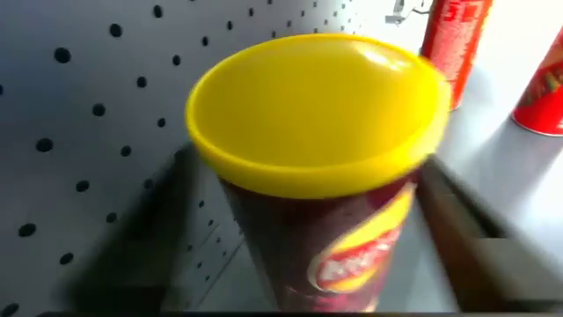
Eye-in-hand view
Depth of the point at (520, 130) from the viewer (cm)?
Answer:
34.7
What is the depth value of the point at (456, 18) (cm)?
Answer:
30.5
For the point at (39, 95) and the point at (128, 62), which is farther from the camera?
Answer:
point at (128, 62)
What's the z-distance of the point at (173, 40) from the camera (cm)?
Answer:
15.0
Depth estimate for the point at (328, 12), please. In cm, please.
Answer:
32.4
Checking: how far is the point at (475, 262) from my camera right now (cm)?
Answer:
7.4
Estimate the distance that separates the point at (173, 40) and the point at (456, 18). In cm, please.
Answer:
30.3
